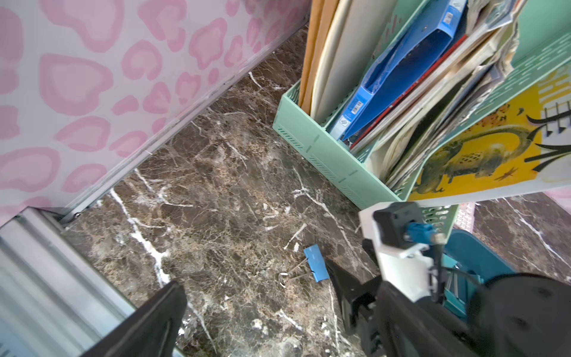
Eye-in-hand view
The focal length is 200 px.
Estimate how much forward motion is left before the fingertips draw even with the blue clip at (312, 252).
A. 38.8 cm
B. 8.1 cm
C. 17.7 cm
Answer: C. 17.7 cm
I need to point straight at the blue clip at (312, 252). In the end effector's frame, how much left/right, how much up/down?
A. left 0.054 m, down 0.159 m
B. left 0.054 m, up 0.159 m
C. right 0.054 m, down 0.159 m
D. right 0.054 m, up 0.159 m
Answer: C. right 0.054 m, down 0.159 m
